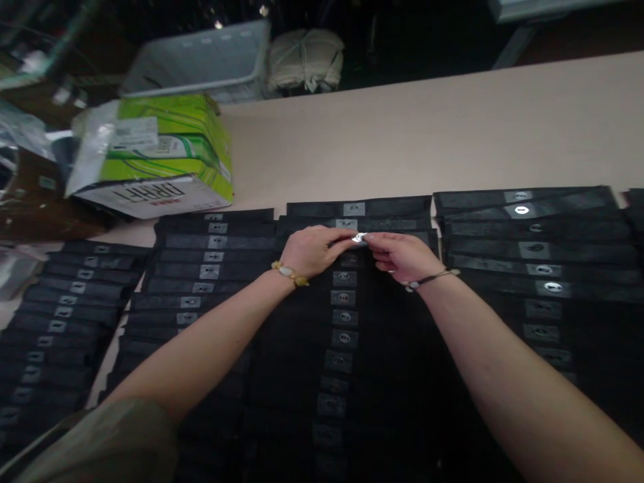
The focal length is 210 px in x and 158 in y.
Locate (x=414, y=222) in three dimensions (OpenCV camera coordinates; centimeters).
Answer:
(16.4, -4.5, 39.0)

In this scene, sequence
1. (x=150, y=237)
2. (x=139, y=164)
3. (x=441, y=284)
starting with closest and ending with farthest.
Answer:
(x=441, y=284), (x=139, y=164), (x=150, y=237)

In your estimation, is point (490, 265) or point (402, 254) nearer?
point (402, 254)

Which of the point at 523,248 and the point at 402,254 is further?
the point at 523,248

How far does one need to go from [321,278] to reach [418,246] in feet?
0.550

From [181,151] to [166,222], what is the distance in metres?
0.212

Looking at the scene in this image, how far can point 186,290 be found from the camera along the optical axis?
39.0 cm

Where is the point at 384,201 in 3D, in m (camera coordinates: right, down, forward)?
(0.115, -0.098, 0.402)

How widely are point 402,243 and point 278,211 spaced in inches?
9.94

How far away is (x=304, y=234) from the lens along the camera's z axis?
277 mm

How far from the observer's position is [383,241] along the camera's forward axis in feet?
0.990

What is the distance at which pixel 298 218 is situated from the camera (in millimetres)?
417

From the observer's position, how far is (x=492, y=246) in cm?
35.8

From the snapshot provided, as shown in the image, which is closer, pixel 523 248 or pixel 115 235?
pixel 523 248

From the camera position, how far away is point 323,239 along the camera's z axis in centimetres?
27.9

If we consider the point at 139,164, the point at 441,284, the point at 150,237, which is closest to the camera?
the point at 441,284

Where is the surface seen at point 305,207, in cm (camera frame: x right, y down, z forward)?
(-3.3, -9.1, 42.4)

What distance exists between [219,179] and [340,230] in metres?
0.288

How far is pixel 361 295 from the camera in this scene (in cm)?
34.4

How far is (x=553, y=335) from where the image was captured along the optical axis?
310mm

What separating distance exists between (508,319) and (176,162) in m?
0.606

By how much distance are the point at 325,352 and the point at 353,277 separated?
0.513ft

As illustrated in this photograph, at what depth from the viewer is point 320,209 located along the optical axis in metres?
0.416
